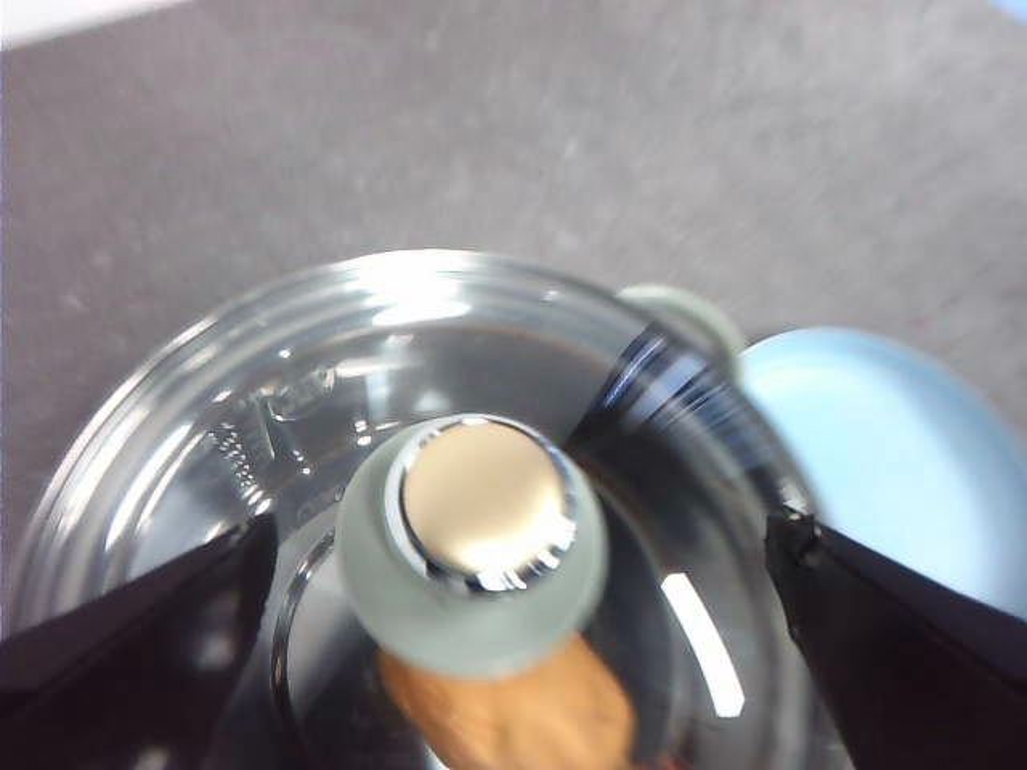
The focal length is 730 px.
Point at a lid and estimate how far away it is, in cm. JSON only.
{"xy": [671, 557], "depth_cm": 30.9}
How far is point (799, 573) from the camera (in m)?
0.121
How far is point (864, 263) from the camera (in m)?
0.519
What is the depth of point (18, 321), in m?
0.399
